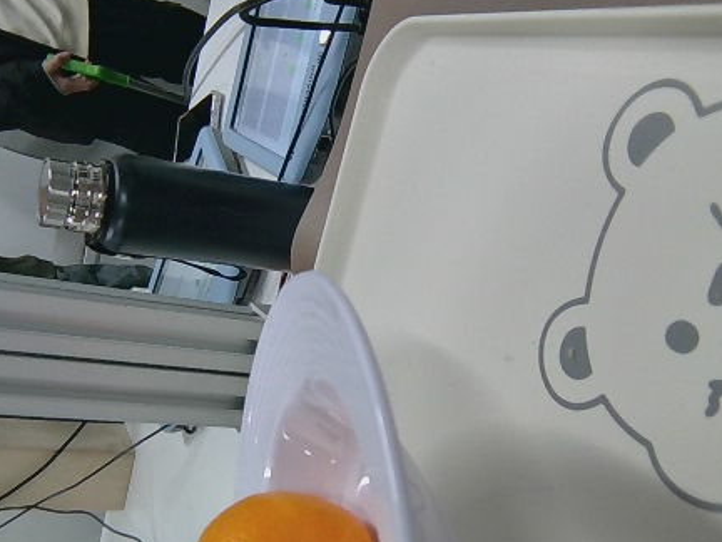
How far is the spot at pixel (655, 484) from where the picture was taken, in metres? No need to be exact. Number only.
Answer: 0.22
Can the camera see the tray right now? True or false?
Answer: True.
Which is closer: the spot at pixel (71, 462), the spot at pixel (530, 240)?
Answer: spot at pixel (530, 240)
